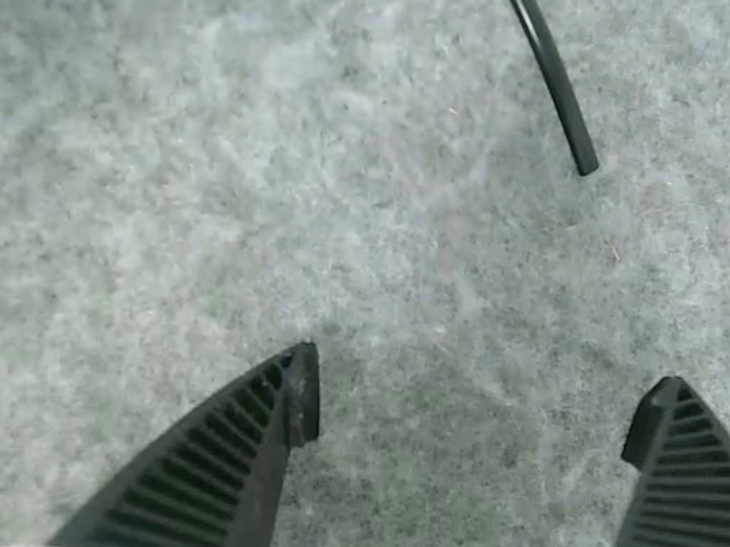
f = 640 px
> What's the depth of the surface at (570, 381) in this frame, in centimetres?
16.0 cm
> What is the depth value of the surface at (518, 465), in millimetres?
154 mm
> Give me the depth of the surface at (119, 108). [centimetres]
14.0 cm
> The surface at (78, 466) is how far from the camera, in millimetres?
130 mm
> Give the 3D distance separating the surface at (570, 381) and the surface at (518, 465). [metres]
0.025 m
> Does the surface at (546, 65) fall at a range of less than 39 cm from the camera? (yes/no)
yes
